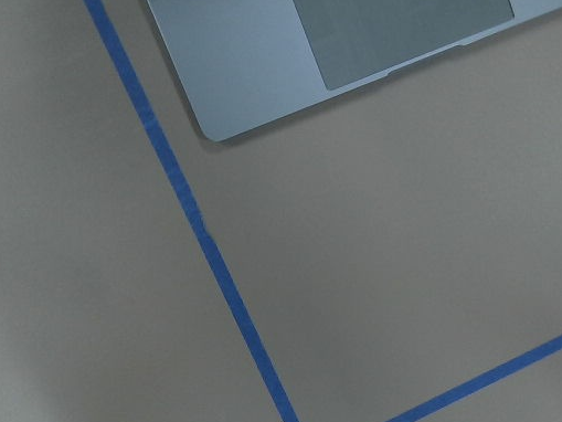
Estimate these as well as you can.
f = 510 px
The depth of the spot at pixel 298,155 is 34.1 centimetres.
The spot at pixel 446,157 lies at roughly 35.0 centimetres from the camera.
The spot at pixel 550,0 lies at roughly 34.2 centimetres from the camera.
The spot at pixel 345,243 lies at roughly 34.9 centimetres from the camera.
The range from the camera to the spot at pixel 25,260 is 33.2 centimetres.
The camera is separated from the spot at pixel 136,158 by 33.2 centimetres.
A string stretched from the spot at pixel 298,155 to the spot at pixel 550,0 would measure 20.1 centimetres.
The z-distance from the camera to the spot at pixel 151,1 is 32.0 centimetres.
